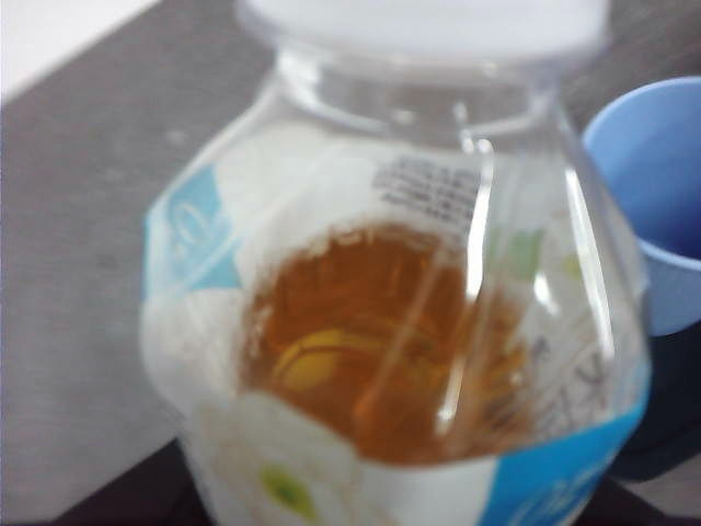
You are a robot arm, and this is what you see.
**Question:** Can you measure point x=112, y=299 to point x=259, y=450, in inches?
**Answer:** Around 13.3in

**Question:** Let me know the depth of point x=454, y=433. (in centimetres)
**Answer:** Around 10.4cm

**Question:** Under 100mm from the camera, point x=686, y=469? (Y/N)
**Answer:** N

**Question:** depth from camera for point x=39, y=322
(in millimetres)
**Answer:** Around 394mm

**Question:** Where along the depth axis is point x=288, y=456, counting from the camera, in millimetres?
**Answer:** Around 95mm

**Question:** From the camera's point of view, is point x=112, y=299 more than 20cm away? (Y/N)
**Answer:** Y

